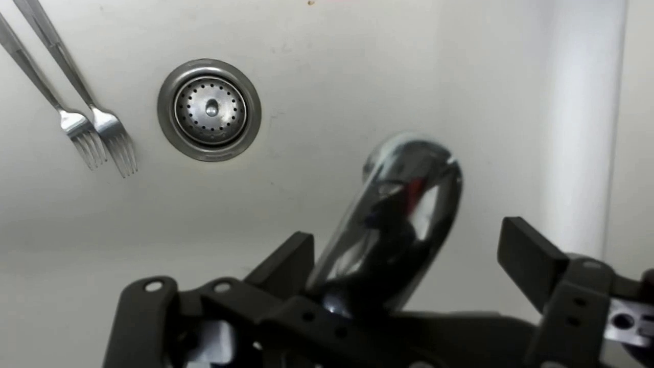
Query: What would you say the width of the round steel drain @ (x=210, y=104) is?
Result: 4.5in
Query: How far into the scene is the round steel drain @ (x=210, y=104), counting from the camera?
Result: 16.9in
